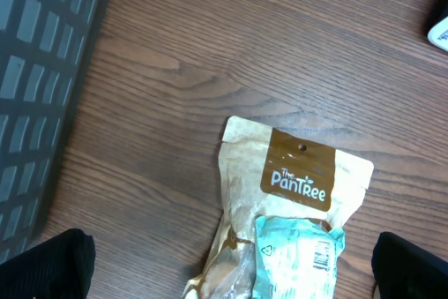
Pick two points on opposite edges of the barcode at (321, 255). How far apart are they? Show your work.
Real size ≈ 2.3 cm
Opposite edges: (321, 269), (323, 240)
Apparent size = sqrt((323 - 321)^2 + (269 - 240)^2) = 29 px
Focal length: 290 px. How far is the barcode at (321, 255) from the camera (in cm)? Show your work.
Distance = focal length * real size / apparent size = 290 * 2.3 / 29 = 23.0 cm
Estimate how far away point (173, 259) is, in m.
0.29
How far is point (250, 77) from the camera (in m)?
0.29
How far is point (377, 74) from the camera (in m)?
0.29
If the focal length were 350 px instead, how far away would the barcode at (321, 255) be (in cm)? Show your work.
Distance = focal length * real size / apparent size = 350 * 2.3 / 29 = 27.8 cm
